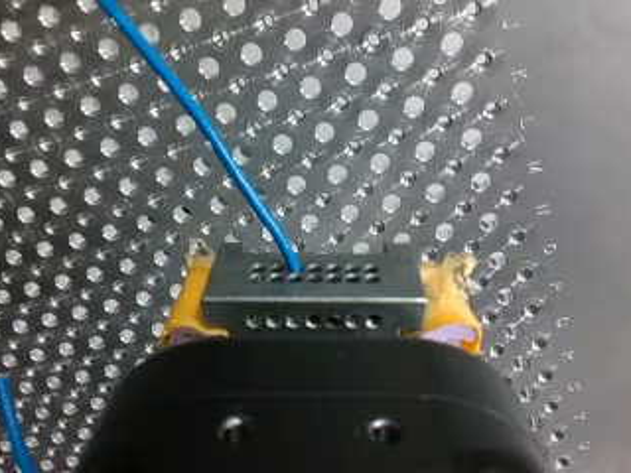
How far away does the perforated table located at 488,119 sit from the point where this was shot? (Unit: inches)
Somewhere near 10.8 in.
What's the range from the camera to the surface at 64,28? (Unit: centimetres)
The depth is 26.5 cm.
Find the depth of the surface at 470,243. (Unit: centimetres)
I'd estimate 30.3 cm.
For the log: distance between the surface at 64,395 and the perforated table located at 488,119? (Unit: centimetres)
Somewhere around 28.3 cm.
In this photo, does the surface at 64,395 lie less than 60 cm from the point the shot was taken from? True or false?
true
